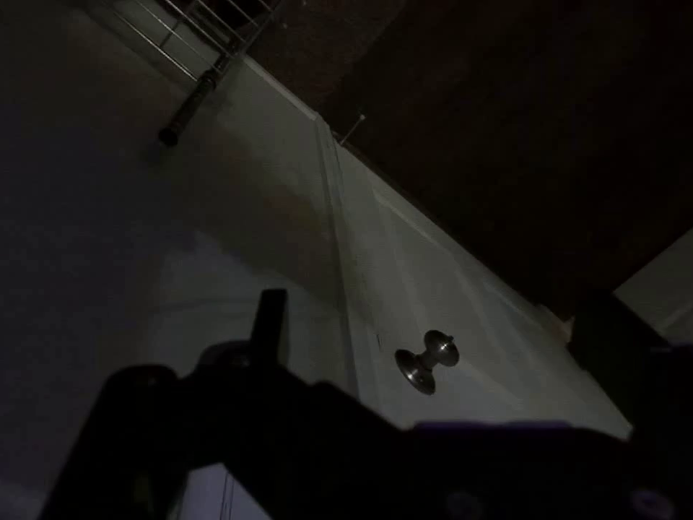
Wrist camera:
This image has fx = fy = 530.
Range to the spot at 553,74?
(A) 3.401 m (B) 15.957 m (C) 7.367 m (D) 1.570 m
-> D
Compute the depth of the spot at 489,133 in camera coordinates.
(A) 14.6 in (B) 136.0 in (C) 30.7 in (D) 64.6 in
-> D
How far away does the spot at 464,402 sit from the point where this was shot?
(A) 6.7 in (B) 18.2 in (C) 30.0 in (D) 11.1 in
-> C
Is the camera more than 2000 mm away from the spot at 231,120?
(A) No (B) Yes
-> A
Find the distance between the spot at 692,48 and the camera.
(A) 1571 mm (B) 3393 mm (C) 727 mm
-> A
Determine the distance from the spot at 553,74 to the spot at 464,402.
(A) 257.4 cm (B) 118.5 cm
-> B
